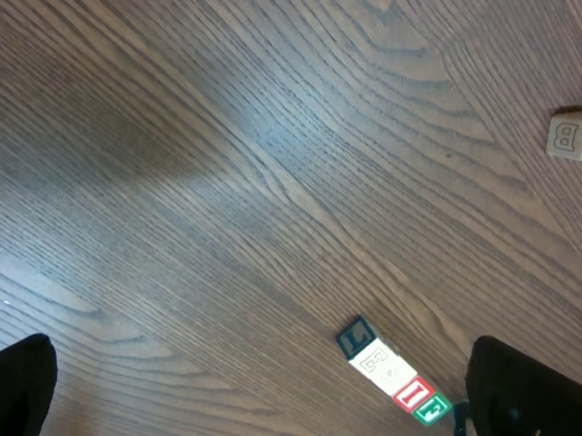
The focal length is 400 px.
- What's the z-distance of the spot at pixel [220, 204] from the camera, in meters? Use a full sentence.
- The range from the camera to the spot at pixel [220, 204] is 0.266 m.
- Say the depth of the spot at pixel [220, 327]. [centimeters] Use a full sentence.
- Measured from the camera, the spot at pixel [220, 327] is 30.1 cm away.
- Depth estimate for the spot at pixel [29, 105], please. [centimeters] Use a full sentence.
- Measured from the camera, the spot at pixel [29, 105] is 21.4 cm away.
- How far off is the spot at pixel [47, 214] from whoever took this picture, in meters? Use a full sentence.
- From the viewpoint of this photo, the spot at pixel [47, 214] is 0.237 m away.
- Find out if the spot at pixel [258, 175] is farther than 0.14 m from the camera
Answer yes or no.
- Yes
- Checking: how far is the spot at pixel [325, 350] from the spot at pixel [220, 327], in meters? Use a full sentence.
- Between the spot at pixel [325, 350] and the spot at pixel [220, 327], the distance is 0.095 m.
